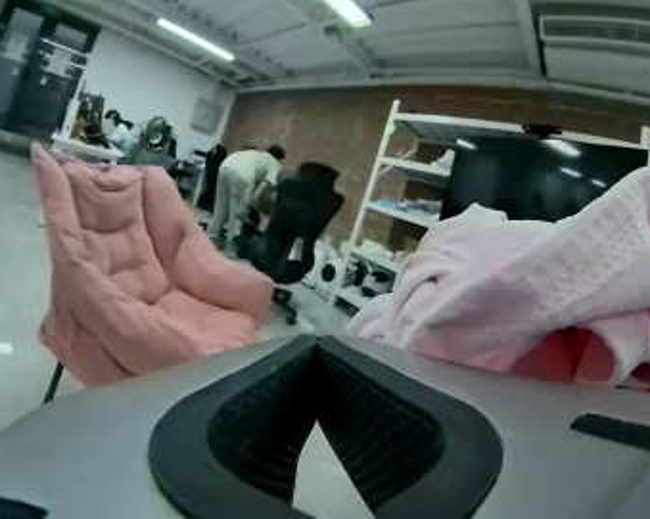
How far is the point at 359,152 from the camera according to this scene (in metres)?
3.416

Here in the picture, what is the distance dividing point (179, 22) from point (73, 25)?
2.689m

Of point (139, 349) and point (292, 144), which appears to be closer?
point (139, 349)

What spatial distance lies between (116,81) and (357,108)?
178.53 inches

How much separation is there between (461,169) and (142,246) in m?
2.016

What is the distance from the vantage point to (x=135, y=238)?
36.97 inches

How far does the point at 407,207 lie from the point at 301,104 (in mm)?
2911

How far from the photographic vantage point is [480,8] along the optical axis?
1.729 m

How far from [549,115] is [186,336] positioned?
3.092 meters

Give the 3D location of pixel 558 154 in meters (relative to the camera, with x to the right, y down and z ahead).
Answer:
(1.504, -0.591, 1.489)

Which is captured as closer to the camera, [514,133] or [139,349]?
[139,349]

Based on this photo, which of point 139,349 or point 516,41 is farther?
point 516,41

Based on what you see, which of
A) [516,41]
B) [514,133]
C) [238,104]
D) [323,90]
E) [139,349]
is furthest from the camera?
[238,104]

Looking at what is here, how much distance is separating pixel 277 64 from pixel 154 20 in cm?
230.5

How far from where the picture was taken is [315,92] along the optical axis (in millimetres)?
3990

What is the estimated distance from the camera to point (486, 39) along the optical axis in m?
2.114

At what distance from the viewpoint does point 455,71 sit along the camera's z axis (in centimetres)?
254.9

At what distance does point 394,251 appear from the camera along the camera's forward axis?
3001mm

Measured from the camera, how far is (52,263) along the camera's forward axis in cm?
57.0

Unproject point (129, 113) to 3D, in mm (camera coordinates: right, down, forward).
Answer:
(-3704, -2598, 4272)

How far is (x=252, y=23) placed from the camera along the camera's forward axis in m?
3.080

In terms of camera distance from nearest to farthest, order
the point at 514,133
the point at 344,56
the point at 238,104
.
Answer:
the point at 514,133, the point at 344,56, the point at 238,104

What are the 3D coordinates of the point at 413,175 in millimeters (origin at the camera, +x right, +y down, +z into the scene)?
(880, -807, 2709)
